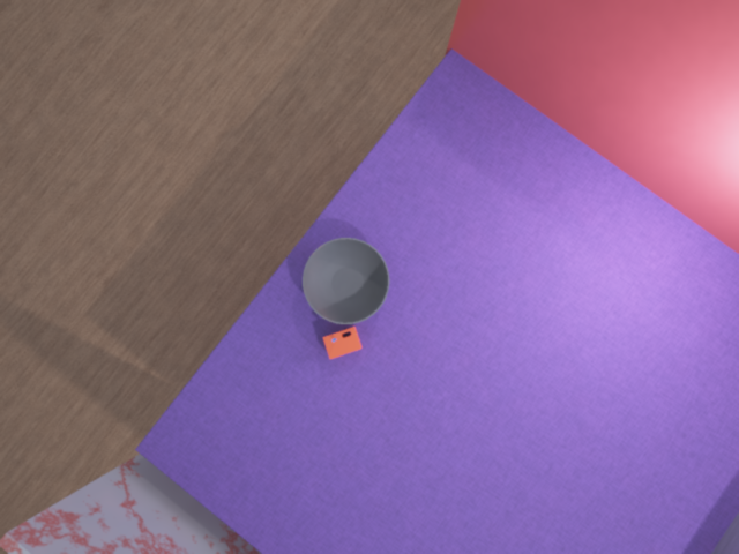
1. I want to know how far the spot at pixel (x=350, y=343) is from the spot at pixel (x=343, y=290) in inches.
4.9
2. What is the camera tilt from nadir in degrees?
5
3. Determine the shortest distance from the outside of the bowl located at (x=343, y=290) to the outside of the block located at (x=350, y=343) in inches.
0.4
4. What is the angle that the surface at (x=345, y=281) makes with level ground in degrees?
0
